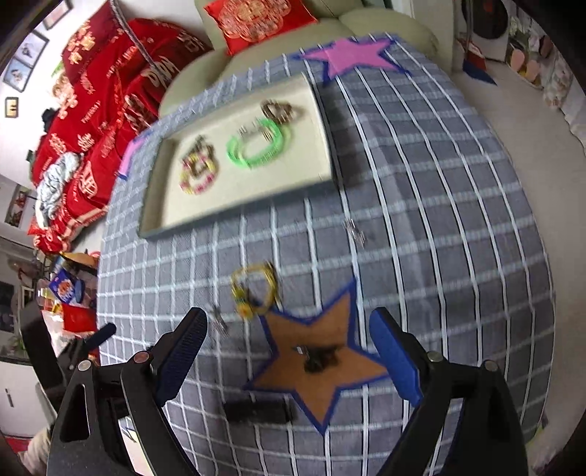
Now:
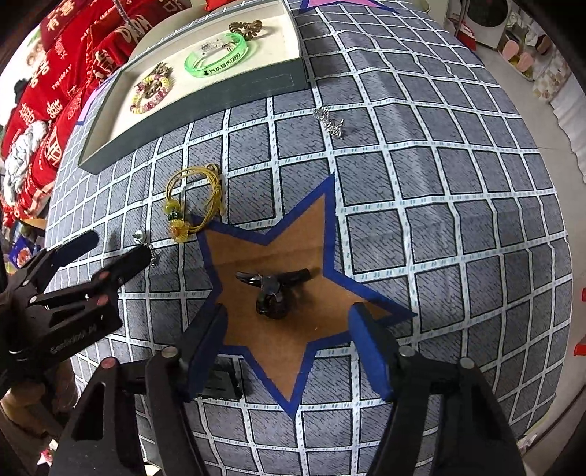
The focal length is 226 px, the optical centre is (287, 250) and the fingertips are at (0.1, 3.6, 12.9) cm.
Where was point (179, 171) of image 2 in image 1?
[241, 266]
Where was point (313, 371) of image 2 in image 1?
[338, 405]
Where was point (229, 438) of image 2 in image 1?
[276, 451]
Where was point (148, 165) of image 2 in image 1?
[210, 252]
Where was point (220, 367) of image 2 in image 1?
[275, 402]
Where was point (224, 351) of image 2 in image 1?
[278, 391]
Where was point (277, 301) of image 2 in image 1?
[316, 360]
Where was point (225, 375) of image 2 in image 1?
[278, 407]
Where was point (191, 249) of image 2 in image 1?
[255, 325]
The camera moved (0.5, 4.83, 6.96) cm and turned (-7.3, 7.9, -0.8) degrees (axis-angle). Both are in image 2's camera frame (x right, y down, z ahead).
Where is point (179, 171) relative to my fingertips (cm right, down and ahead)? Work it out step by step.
In image 1: (241, 266)
Lens distortion: too large to triangulate
Estimated depth ≈ 15.0 cm
Right of the camera ≈ -8.2 cm
Down from the camera ≈ -5.9 cm
From the fingertips = (right, down, depth) - fingertips = (-8.2, -5.9, 15.0) - (0.1, 3.6, 12.9) = (-8.3, -9.5, 2.1) cm
Would closing now pinch that exact spot? no
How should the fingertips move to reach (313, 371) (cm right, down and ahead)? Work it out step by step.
In image 1: (338, 405)
Lens distortion: too large to triangulate
Estimated depth ≈ 12.5 cm
Right of the camera ≈ 1.6 cm
Down from the camera ≈ 7.5 cm
From the fingertips = (right, down, depth) - fingertips = (1.6, 7.5, 12.5) - (0.1, 3.6, 12.9) = (1.5, 3.9, -0.4) cm
Would closing now pinch that exact spot? no
